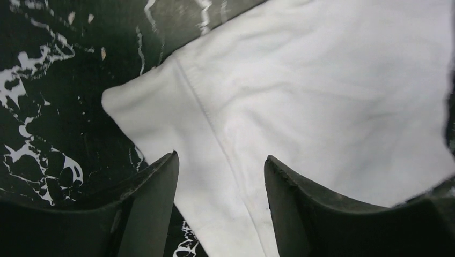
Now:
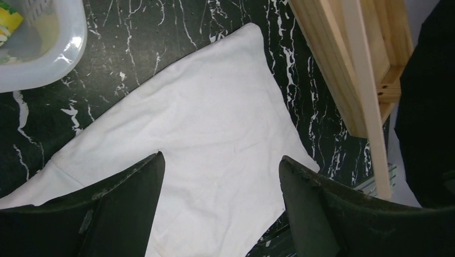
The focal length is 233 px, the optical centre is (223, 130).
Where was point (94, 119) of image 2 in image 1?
[227, 19]
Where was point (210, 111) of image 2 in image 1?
[358, 52]
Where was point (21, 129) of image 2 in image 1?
[148, 8]
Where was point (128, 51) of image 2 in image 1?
out of view
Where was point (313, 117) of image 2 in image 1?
out of view
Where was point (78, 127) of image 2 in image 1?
[206, 25]
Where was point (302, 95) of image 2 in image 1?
out of view
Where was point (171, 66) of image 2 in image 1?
out of view
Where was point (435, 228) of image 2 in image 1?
on the gripper
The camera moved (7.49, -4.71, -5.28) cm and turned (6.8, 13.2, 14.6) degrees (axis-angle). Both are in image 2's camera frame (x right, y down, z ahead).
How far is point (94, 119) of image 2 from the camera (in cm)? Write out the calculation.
In image 1: (227, 19)
Lens distortion: small
With the camera's turn undone = (227, 19) rotated by (-6.8, -13.2, -14.6) degrees = (149, 57)
Parallax in y = 57 - 119 = -62 px
Pixels from centre = 57 - 130 = -73 px
Depth = (focal length × move down - pixels from centre × move ahead) / parallax = (233 × (-4.71) - (-73) × (-5.28)) / (-62) = (-1097.43 - 385.44) / (-62) = -1482.87 / (-62) = 23.9 cm
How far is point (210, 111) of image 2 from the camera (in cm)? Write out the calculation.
In image 1: (358, 52)
Lens distortion: small
With the camera's turn undone = (358, 52) rotated by (-6.8, -13.2, -14.6) degrees = (274, 66)
Parallax in x = 274 - 210 = 64 px
Pixels from centre = 274 - 223 = 51 px
Depth = (focal length × move right - pixels from centre × move ahead) / parallax = (233 × 7.49 - 51 × (-5.28)) / 64 = (1745.17 - (-269.28)) / 64 = 2014.45 / 64 = 31.5 cm
